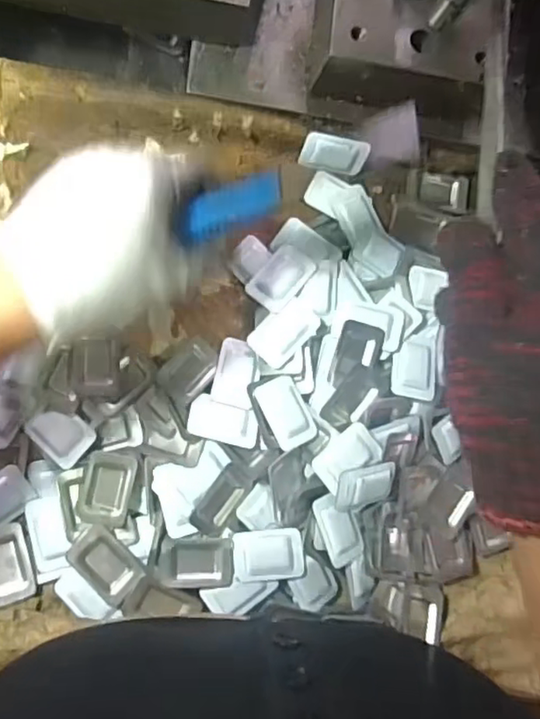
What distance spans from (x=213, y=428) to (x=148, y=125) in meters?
0.182

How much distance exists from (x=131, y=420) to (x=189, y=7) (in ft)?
0.752

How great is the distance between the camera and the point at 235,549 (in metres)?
0.344

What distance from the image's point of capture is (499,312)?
11.07 inches

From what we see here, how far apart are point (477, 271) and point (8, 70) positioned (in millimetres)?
274

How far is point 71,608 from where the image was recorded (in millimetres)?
330

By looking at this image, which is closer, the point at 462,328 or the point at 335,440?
the point at 462,328

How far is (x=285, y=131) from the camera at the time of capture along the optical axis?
0.360m

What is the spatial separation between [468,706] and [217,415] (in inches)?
6.95

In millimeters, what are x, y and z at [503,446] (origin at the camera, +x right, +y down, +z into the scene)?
(101, 37, 277)

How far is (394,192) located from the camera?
39.2cm

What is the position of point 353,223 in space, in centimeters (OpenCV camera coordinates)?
(5.0, -8.5, 37.3)

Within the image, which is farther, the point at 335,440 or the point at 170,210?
the point at 335,440

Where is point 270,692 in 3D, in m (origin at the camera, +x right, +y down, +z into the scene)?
(-0.001, 0.132, 0.249)

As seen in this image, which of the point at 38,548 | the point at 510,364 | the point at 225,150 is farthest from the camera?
the point at 225,150

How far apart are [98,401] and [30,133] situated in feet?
0.528

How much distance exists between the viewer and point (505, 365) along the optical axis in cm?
27.4

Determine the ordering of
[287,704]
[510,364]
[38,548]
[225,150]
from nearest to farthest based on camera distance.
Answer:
1. [287,704]
2. [510,364]
3. [38,548]
4. [225,150]

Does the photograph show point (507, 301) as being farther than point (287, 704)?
Yes

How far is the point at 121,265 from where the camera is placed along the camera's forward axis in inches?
9.78

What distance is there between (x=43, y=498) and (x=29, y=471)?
0.055 feet

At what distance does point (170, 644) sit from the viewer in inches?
10.40

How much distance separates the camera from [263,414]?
1.150 ft
